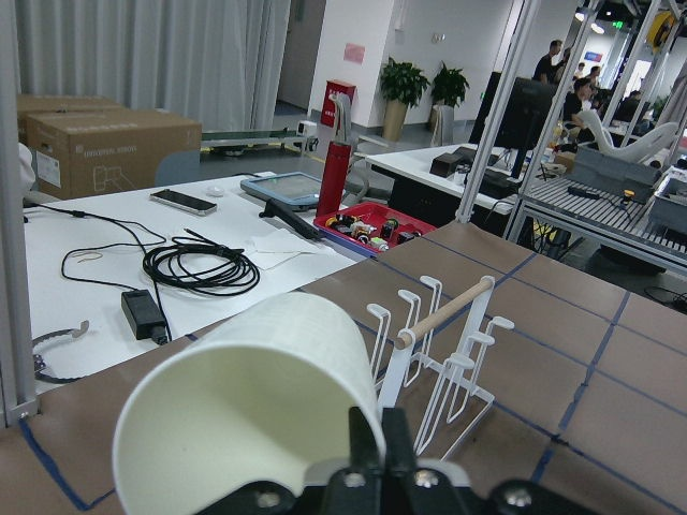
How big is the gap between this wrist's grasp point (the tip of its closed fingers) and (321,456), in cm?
5.6

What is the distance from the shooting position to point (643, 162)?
2281mm

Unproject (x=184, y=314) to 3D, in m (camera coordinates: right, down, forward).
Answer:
(-0.288, 0.098, 0.886)

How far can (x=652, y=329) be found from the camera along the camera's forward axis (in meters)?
1.058

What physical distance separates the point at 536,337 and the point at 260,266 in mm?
586

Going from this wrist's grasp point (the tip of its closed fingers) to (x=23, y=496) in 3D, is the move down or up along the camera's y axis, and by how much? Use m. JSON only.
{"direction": "down", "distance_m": 0.159}

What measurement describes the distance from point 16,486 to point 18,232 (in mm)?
236

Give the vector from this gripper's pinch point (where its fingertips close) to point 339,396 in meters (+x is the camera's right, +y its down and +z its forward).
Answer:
(-0.015, -0.001, 0.047)

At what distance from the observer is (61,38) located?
310.1cm

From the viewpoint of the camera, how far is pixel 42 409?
0.539 meters

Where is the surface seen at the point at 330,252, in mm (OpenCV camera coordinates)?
(-40, -17, 1242)

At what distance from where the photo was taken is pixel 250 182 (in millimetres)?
1493

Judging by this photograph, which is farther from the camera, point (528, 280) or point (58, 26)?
point (58, 26)

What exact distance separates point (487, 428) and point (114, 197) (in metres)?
1.057

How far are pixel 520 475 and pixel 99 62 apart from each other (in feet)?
12.096

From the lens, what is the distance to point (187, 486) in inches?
6.72

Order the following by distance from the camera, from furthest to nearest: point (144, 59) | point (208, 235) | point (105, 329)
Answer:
point (144, 59) → point (208, 235) → point (105, 329)

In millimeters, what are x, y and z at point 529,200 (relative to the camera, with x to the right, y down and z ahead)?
(698, -227, 1894)

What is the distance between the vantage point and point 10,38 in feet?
1.265

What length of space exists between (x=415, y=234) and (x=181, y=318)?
2.412ft

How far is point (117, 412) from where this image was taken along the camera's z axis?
0.562 metres

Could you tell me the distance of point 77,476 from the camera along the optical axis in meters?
0.480

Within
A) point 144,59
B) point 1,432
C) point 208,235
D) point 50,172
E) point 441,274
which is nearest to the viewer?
point 1,432

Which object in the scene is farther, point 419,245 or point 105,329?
point 419,245

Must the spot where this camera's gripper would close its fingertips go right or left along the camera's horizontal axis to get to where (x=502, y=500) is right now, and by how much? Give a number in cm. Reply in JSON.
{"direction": "right", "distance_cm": 2.1}

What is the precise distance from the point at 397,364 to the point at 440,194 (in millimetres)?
1716

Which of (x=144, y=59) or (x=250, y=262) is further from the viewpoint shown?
(x=144, y=59)
